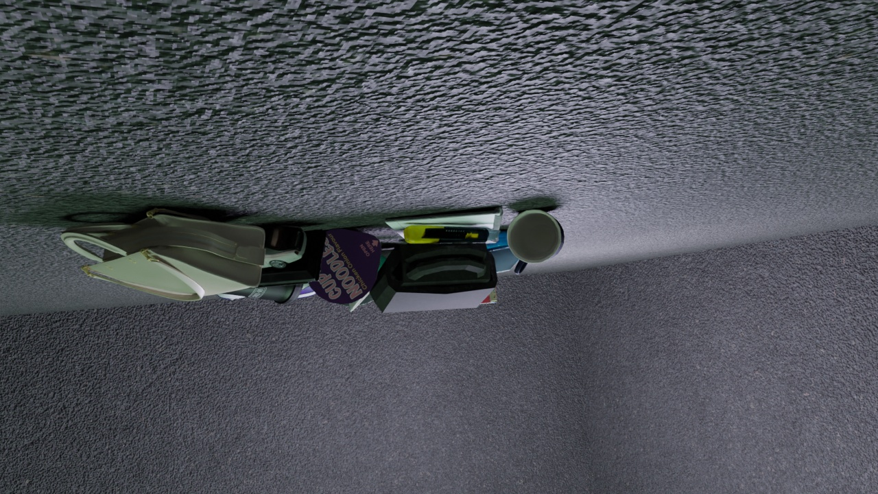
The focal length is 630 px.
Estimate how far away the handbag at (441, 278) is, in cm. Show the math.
Opposite edges: (370, 291), (497, 284)
True size parallel to the image plane ≈ 21.7 cm
Size in pixels = √((497 - 370)² + (291 - 284)²) = 127 px
Distance from the camera = focal length · true size / size in pixels = 630 · 21.7 / 127 = 107.6 cm
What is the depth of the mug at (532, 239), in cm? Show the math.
Opposite edges: (506, 236), (564, 236)
True size parallel to the image plane ≈ 9.5 cm
Size in pixels = 564 - 506 = 58 px
Distance from the camera = focal length · true size / size in pixels = 630 · 9.5 / 58 = 103.2 cm
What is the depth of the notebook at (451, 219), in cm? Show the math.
Opposite edges: (385, 222), (502, 212)
True size parallel to the image plane ≈ 19.9 cm
Size in pixels = √((502 - 385)² + (222 - 212)²) = 117 px
Distance from the camera = focal length · true size / size in pixels = 630 · 19.9 / 117 = 107.2 cm
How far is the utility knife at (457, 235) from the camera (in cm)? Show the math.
Opposite edges: (403, 234), (498, 234)
True size parallel to the image plane ≈ 15.4 cm
Size in pixels = 498 - 403 = 95 px
Distance from the camera = focal length · true size / size in pixels = 630 · 15.4 / 95 = 102.1 cm
